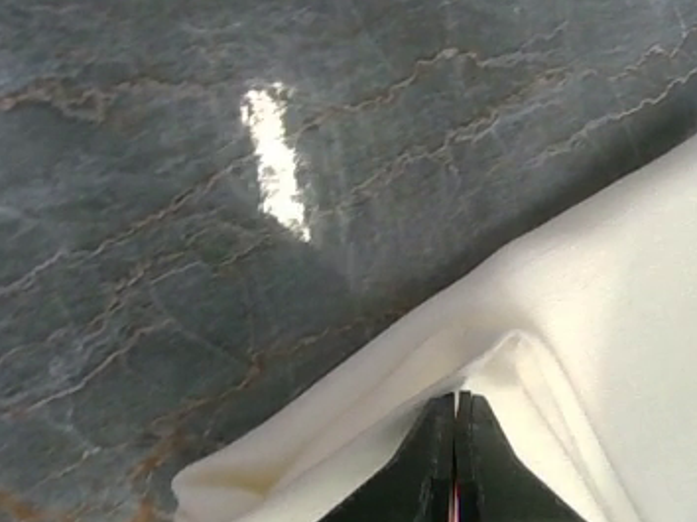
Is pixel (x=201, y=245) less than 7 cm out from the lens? No
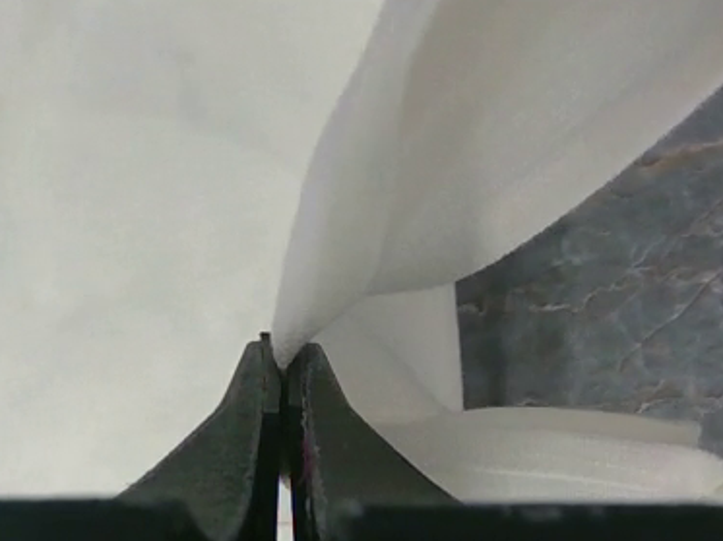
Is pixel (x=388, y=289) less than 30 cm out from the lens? Yes
